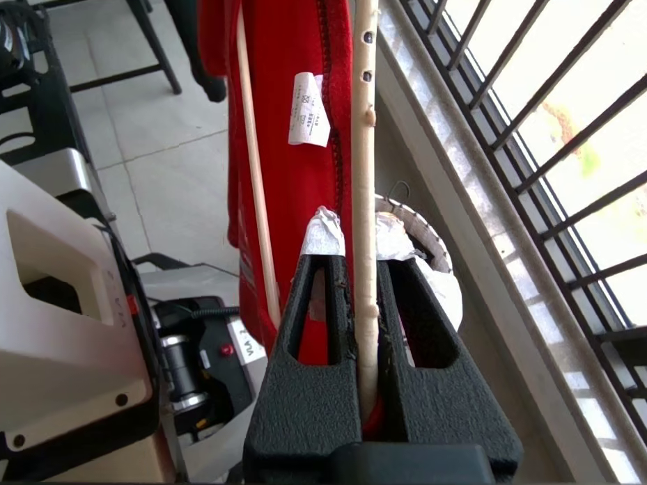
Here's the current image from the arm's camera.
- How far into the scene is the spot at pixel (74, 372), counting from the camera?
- 33.8 cm.
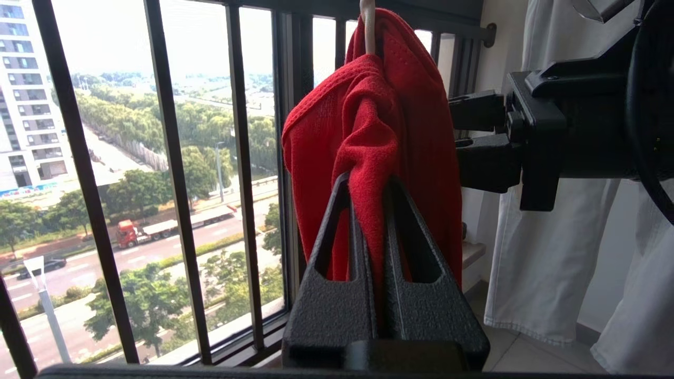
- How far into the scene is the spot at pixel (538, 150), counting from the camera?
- 19.6 cm.
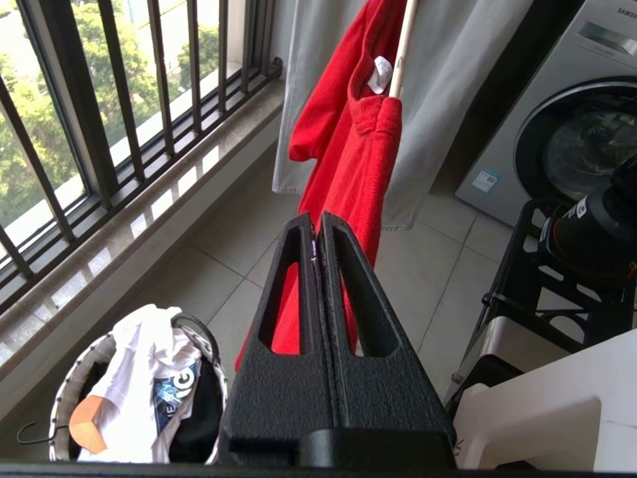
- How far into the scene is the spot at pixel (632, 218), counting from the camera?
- 50.4 cm.
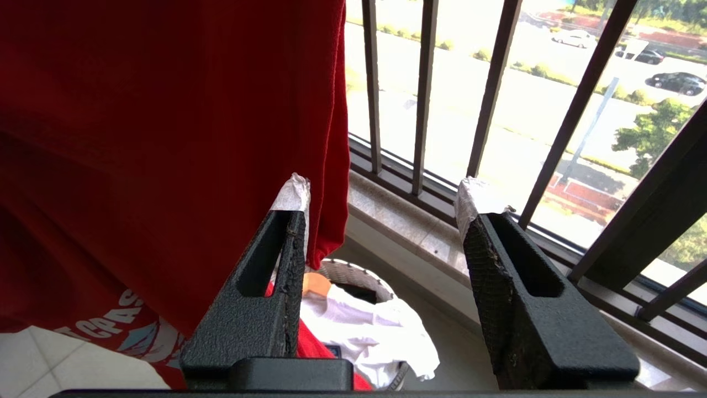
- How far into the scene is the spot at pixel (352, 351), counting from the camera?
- 68.4 cm.
